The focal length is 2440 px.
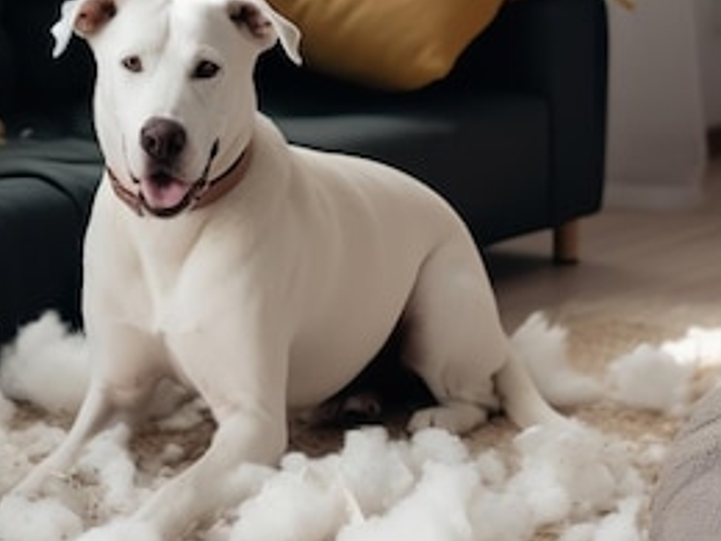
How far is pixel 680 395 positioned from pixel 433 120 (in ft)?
2.55

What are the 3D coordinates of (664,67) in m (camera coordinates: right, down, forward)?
(0.66, -0.44, 5.31)

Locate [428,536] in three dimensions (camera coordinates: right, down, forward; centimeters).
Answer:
(7, 29, 267)

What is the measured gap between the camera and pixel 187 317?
9.91 ft

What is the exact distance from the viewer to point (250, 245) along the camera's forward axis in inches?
119

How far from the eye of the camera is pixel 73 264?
3.46 m

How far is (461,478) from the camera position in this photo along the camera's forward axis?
9.37 ft

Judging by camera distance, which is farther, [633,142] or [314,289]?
[633,142]

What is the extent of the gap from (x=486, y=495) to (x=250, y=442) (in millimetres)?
309

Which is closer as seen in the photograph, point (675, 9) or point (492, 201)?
point (492, 201)

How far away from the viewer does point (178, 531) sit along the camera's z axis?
2.82 meters

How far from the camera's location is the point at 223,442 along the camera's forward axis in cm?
299

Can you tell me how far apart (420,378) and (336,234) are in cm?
41

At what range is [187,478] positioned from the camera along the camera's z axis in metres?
2.87

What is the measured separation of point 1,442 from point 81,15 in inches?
21.3

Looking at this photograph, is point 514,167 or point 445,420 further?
point 514,167

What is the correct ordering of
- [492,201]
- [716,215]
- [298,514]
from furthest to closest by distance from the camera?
[716,215] > [492,201] > [298,514]

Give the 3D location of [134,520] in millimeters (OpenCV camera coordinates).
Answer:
(-252, 278, 2728)

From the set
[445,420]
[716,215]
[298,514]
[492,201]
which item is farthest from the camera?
[716,215]

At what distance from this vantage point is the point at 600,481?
10.0 feet

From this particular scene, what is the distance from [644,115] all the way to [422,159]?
1411 millimetres

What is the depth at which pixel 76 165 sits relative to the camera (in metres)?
3.58

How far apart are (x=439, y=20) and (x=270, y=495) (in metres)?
1.49
